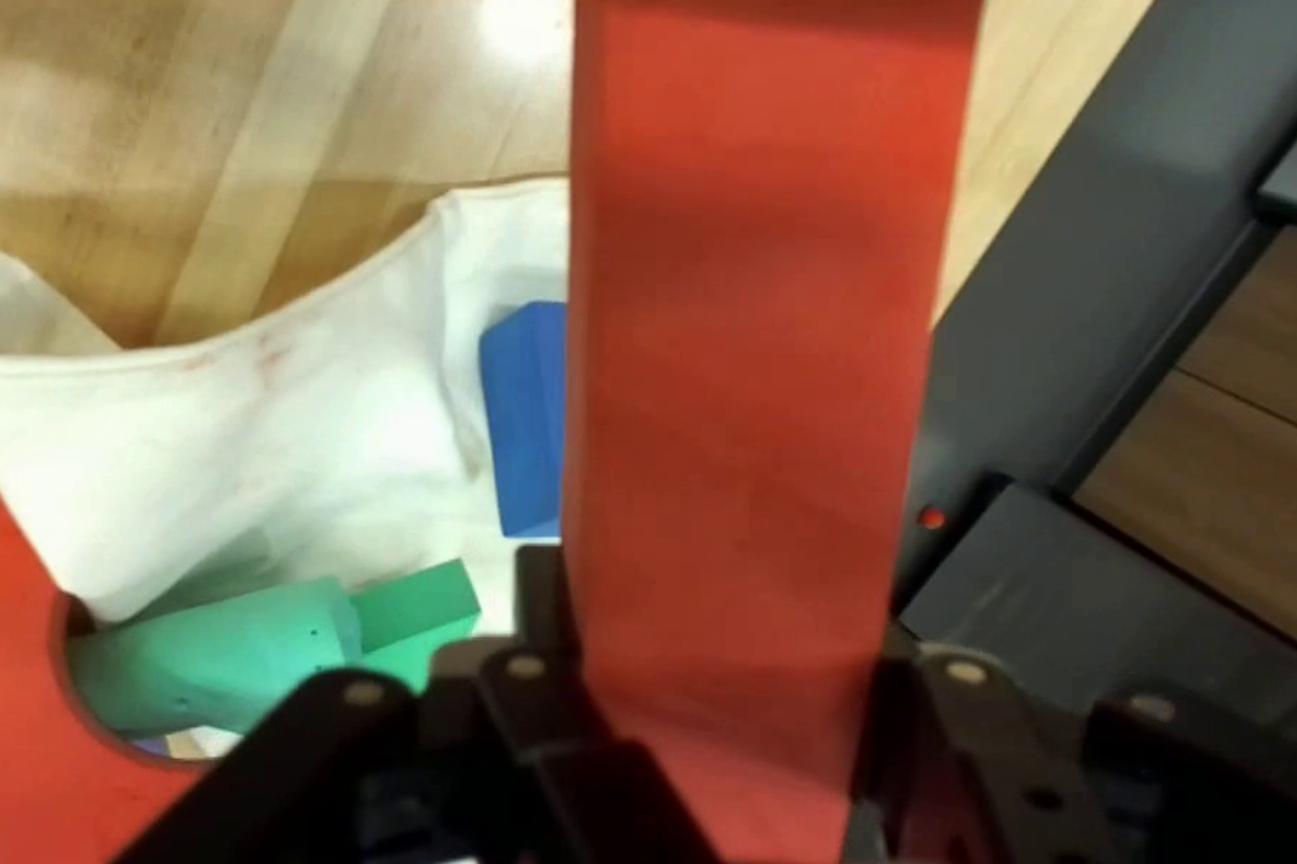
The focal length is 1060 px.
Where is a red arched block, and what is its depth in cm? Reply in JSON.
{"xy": [62, 794], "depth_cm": 29.1}
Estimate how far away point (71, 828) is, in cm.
29.3
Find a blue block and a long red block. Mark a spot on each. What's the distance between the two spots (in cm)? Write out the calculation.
Blue block: pixel (524, 342), depth ≈ 37.3 cm
Long red block: pixel (766, 94), depth ≈ 10.6 cm
Offset in the image plane ≈ 2.3 cm
Depth offset = 37.3 - 10.6 = 26.7 cm
Total distance = sqrt(offset in the image plane^2 + depth offset^2) = sqrt(2.3^2 + 26.7^2) = 26.8 cm
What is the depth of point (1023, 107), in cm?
45.8
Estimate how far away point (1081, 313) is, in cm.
231.3
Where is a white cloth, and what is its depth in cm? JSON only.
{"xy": [254, 457], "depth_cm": 32.8}
